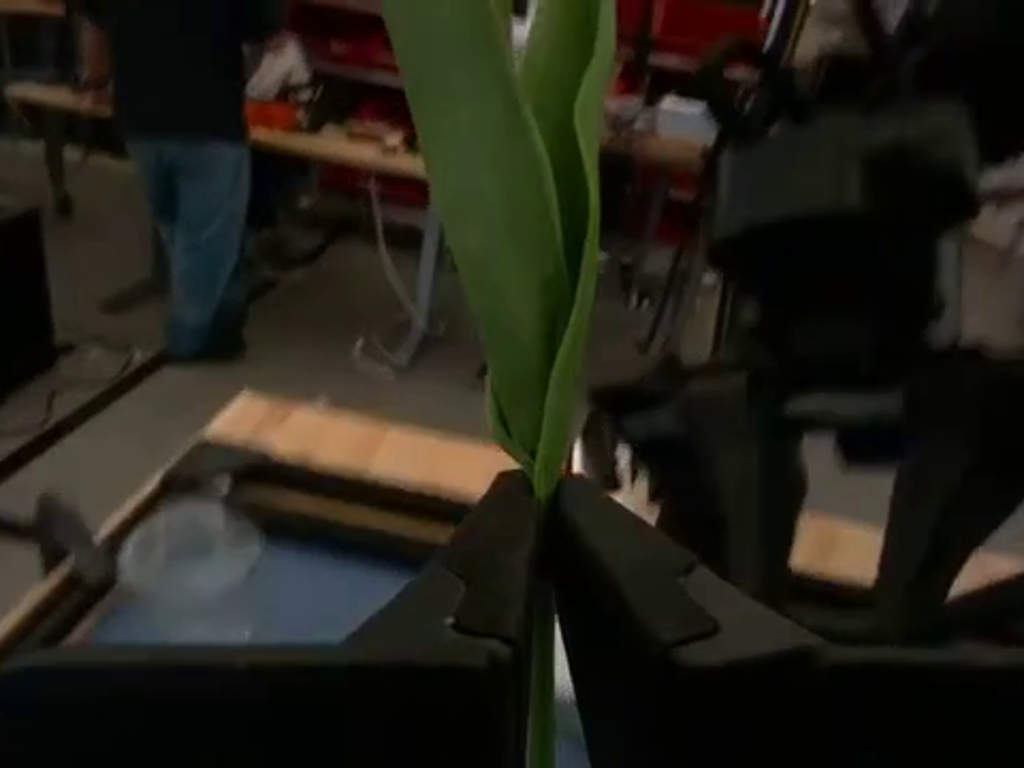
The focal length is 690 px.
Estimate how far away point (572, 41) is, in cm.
10.0
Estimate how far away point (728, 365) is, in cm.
23.3
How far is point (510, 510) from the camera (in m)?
0.09
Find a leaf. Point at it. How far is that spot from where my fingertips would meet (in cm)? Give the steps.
Where the fingertips would meet: at (552, 510), depth ≈ 11.0 cm
Leaf: at (472, 118), depth ≈ 9.3 cm
Ahead = object depth − fingertip depth = 9.3 − 11.0 = -1.7 cm
Right of the fingertips ≈ -1.2 cm
Down from the fingertips ≈ -5.6 cm
Distance = √(ahead² + right² + down²) = √((-1.7)² + (-1.2)² + (-5.6)²) = 6.0 cm
